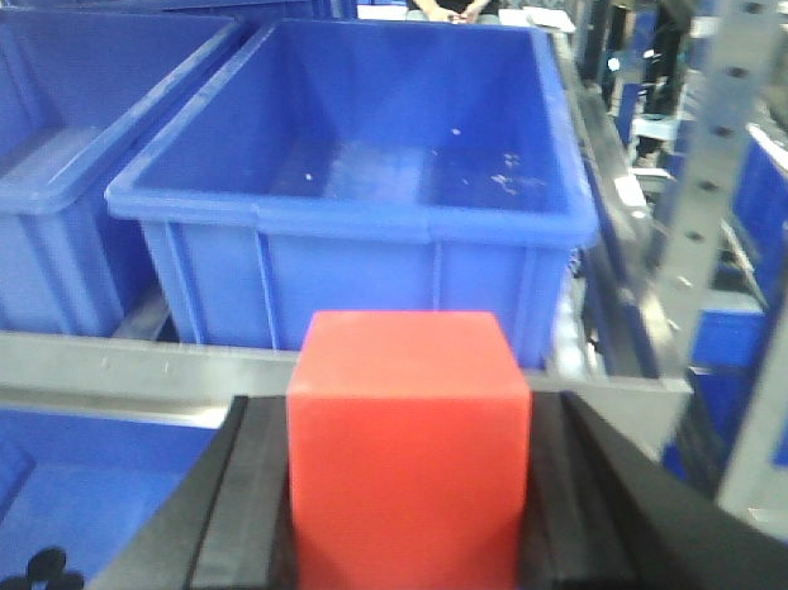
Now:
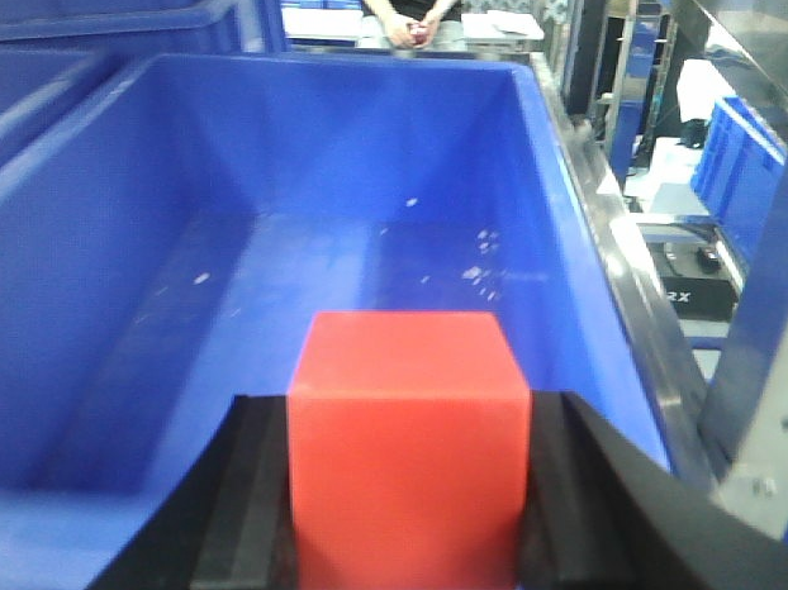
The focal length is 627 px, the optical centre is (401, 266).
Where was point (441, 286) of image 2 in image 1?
[476, 185]
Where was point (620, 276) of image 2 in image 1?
[603, 174]
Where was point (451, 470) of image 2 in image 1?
moved
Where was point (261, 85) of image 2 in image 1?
[351, 42]
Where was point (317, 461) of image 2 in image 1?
moved
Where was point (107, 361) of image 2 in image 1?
hidden
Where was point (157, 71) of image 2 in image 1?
[280, 31]
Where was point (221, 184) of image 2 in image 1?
[316, 117]
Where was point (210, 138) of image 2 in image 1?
[312, 82]
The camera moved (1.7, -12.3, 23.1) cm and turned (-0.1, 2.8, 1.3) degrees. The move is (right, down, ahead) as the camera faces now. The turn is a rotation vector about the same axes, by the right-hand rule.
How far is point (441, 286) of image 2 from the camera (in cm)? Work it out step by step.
In image 1: (476, 185)
Lens distortion: small
Without the rotation = (476, 185) rotated by (0.1, -2.8, -1.3) degrees = (443, 183)
Shift in y = 183 - 286 = -103 px
Pixels from centre = 183 - 266 = -83 px
Depth = (focal length · move down - pixels from centre · move ahead) / shift = (627 · (-12.3) - (-83) · 23.1) / (-103) = (-7712.1 - (-1917.3)) / (-103) = -5794.8 / (-103) = 56.3 cm
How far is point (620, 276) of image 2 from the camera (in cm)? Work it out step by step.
In image 1: (603, 174)
Lens distortion: small
Without the rotation = (603, 174) rotated by (0.1, -2.8, -1.3) degrees = (568, 170)
Shift in y = 170 - 276 = -106 px
Pixels from centre = 170 - 266 = -96 px
Depth = (focal length · move down - pixels from centre · move ahead) / shift = (627 · (-12.3) - (-96) · 23.1) / (-106) = (-7712.1 - (-2217.6)) / (-106) = -5494.5 / (-106) = 51.8 cm
